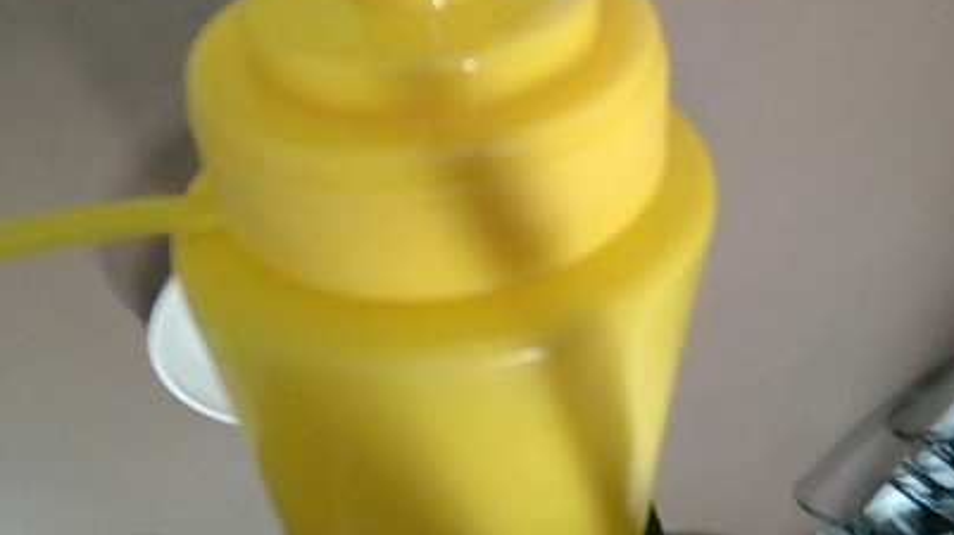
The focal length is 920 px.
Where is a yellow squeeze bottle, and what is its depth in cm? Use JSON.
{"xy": [455, 181], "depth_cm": 6.5}
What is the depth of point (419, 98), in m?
0.065
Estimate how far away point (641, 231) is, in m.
0.078
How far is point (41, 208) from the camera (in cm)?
30.6
